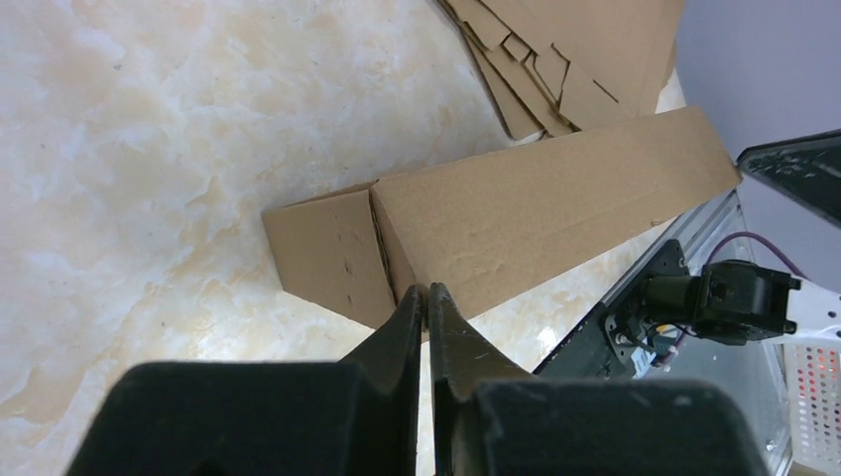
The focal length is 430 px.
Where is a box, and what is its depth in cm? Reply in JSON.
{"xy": [483, 223], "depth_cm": 17.6}
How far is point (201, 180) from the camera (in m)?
0.290
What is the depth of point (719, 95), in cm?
65.4
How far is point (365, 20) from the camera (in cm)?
35.7
